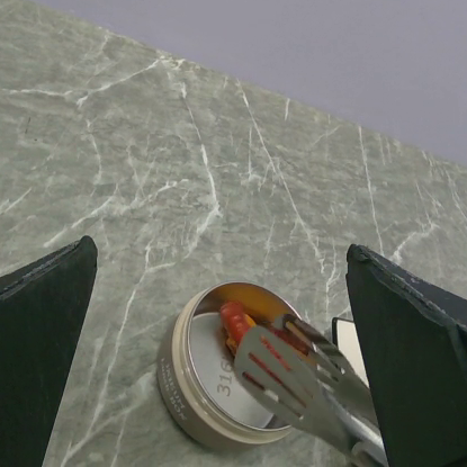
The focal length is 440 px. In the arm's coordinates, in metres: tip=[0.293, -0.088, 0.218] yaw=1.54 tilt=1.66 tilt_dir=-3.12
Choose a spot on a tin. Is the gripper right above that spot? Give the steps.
Tin: at (177, 377)
Spot straight below the gripper: (70, 429)
Gap right in the picture ≈ 0.052 m
Gap up in the picture ≈ 0.030 m
Picture right, in the arm's axes = (cos(yaw), sin(yaw)) = (cos(1.54), sin(1.54)) = (0.031, 1.000)
Picture up, in the arm's axes = (-sin(yaw), cos(yaw)) = (-1.000, 0.031)
Move = gap right × picture right + gap up × picture up = 0.052 × (0.031, 1.000) + 0.030 × (-1.000, 0.031) = (-0.028, 0.053) m
New position = tip + move = (0.293, -0.088) + (-0.028, 0.053) = (0.265, -0.035) m
Distance to move = √((-0.028)² + 0.053²) = 0.060 m
Lined up (within 0.02 m)? 0.060 ≥ 0.02, so no
